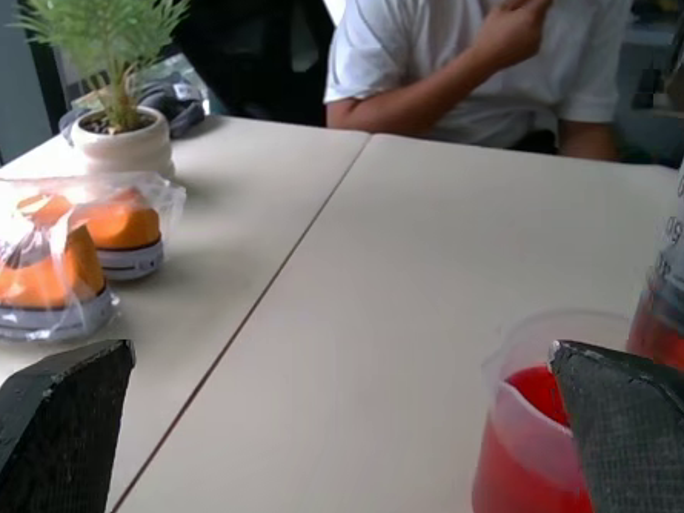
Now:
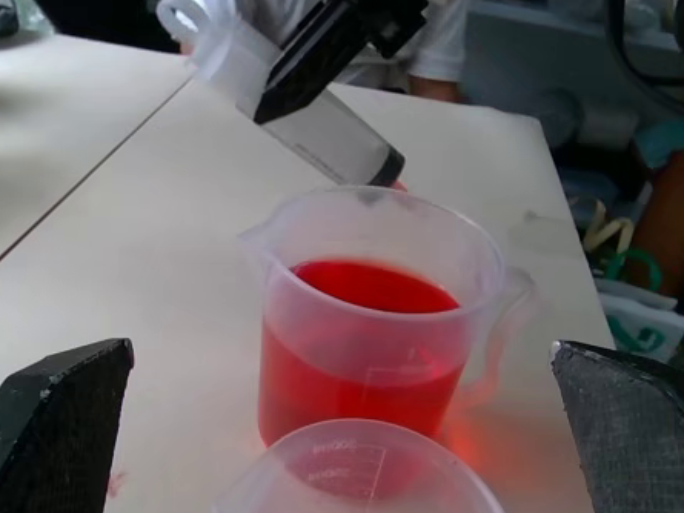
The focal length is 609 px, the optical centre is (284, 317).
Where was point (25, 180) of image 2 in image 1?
[235, 269]
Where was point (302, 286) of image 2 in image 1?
[537, 416]
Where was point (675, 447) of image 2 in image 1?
on the gripper
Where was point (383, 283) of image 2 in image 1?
hidden
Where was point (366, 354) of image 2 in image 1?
hidden
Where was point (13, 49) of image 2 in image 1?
[202, 138]
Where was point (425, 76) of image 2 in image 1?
[577, 119]
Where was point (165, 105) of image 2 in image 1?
[340, 185]
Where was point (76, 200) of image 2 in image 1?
[280, 288]
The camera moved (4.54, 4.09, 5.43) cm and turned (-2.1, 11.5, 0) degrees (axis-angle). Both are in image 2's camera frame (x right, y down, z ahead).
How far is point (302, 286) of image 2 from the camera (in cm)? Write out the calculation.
In image 1: (537, 416)
Lens distortion: small
Without the rotation = (537, 416) rotated by (2.1, -11.5, 0) degrees = (402, 388)
Disparity in y = 388 − 286 = 102 px
Pixels from centre = 388 − 317 = 71 px
Depth = (focal length × move down − pixels from centre × move ahead) / disparity = (609 × 4.09 − 71 × 5.43) / 102 = (2490.81 − 385.53) / 102 = 2105.28 / 102 = 20.6 cm
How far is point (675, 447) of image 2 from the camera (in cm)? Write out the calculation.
In image 1: it moves with the camera, so can't triangulate
Depth by eye ≈ 6.9 cm
